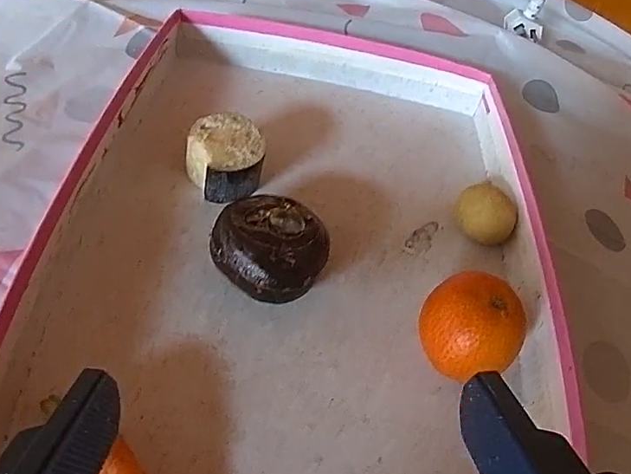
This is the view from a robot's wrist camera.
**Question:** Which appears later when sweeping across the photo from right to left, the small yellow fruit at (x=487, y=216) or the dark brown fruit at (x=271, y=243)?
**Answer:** the dark brown fruit

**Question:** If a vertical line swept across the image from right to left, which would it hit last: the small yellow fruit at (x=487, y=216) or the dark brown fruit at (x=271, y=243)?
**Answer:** the dark brown fruit

